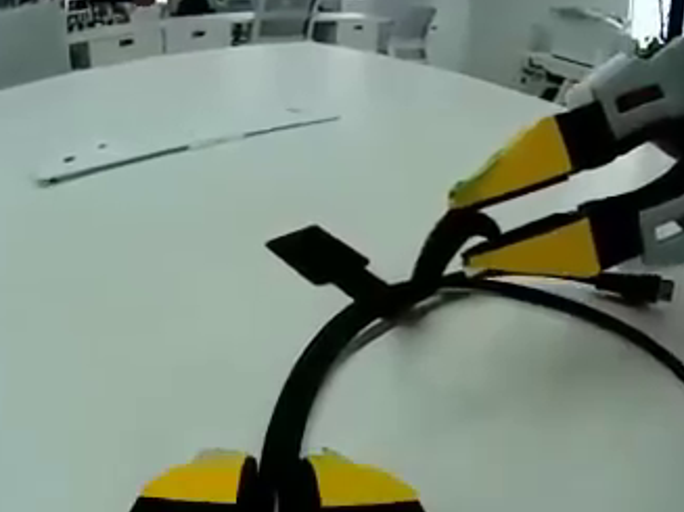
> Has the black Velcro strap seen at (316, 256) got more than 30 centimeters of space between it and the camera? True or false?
false
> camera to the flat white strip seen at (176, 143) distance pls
34.7 centimeters
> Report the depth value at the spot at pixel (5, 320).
15.4 centimeters
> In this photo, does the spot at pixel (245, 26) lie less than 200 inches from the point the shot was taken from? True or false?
true
